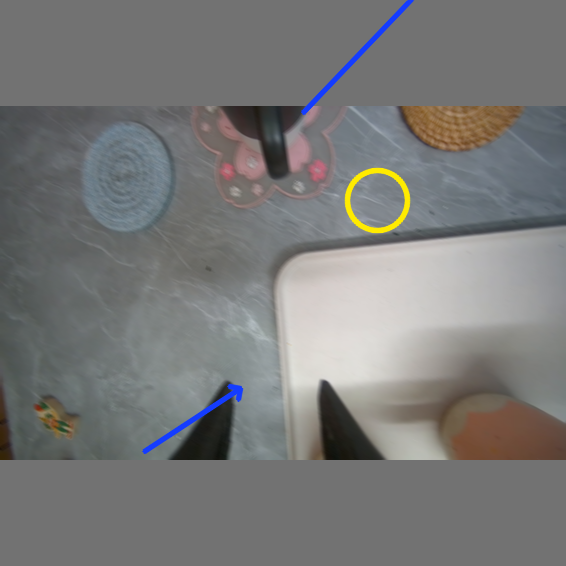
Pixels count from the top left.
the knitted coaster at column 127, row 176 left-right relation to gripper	left
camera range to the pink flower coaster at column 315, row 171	0.194 m
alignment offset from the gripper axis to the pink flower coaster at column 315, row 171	0.042 m to the right; 0.089 m up
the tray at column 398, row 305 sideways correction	0.121 m to the right
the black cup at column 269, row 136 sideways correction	0.002 m to the left
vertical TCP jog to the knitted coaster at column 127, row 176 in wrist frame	0.085 m up
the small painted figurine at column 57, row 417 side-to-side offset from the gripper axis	0.261 m to the left
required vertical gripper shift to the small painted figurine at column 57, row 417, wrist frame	0.158 m down
